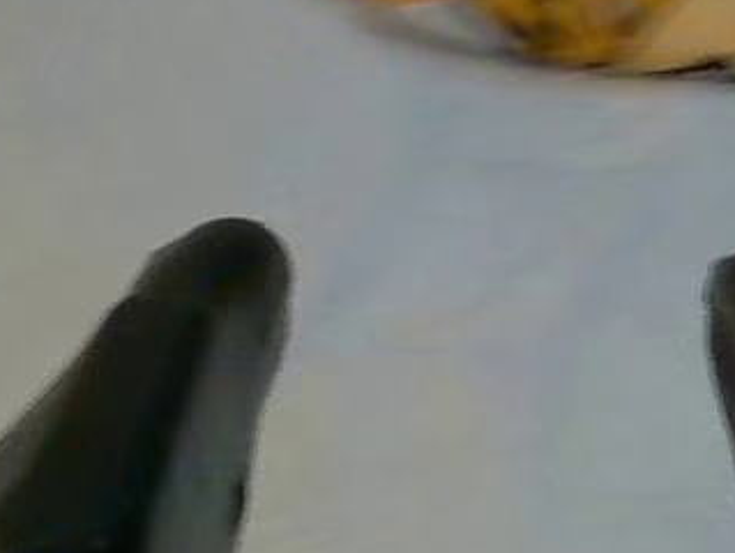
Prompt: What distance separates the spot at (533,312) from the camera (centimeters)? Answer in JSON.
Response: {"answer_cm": 33.3}

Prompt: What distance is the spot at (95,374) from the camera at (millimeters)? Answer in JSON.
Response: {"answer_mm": 74}

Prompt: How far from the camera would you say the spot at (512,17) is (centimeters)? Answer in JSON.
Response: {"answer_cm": 45.9}

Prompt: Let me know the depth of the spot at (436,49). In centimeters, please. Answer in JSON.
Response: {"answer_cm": 48.0}

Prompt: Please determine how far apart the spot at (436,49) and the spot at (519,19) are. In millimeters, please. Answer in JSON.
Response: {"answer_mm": 47}

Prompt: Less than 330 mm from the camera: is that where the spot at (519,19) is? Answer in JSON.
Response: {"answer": false}

